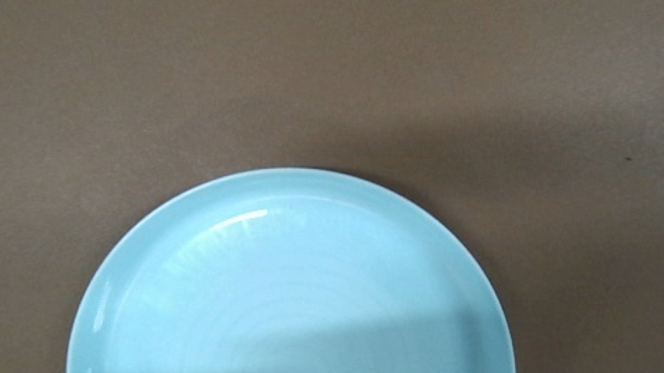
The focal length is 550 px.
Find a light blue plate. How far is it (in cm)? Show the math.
Position in the image: (304, 300)
Edges: (74, 329), (506, 322)
Size in the image = √((506 − 74)² + (329 − 322)²) = 432 px
Real size ≈ 17.4 cm
Distance = focal length × real size / size in the image = 550 × 17.4 / 432 = 22.2 cm
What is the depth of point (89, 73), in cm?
22.0
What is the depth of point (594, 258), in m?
0.238
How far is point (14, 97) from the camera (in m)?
0.221
